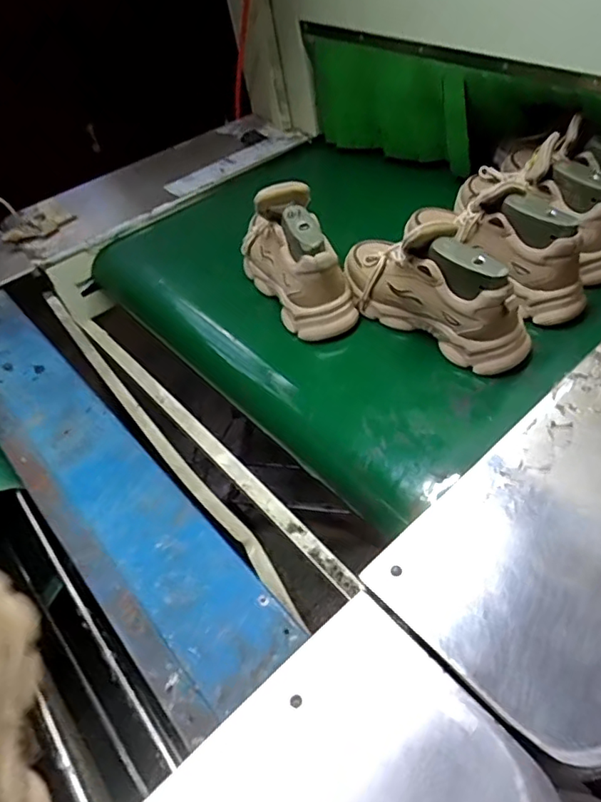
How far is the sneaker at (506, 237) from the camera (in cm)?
76.8
